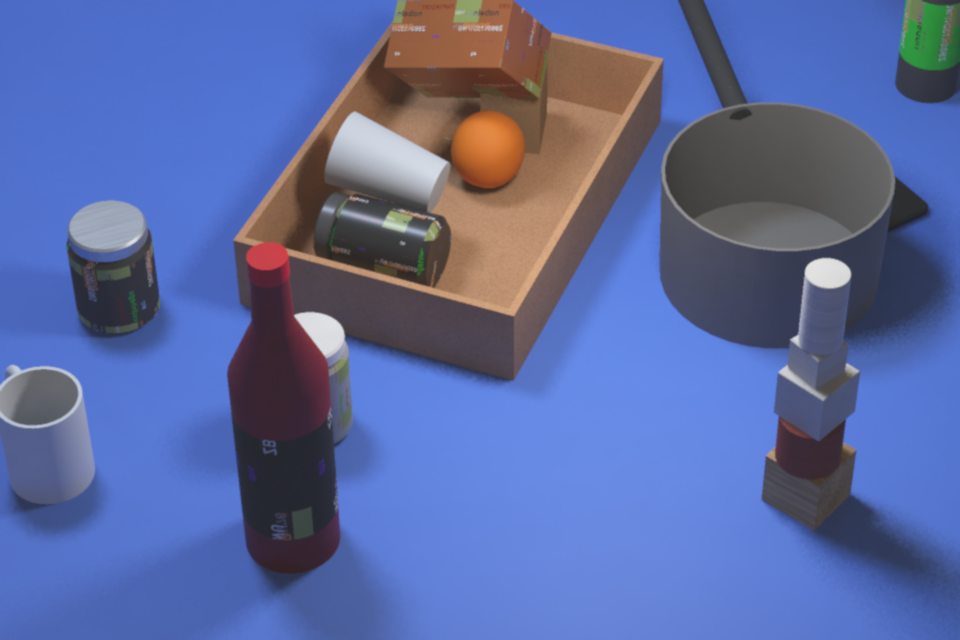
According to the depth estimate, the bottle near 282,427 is 1.82 metres from the camera.
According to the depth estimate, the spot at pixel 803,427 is 1.91 metres from the camera.
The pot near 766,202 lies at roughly 2.25 metres from the camera.
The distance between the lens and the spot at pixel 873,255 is 2.10 metres.
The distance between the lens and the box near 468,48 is 2.21 metres.
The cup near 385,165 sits 2.15 metres from the camera.
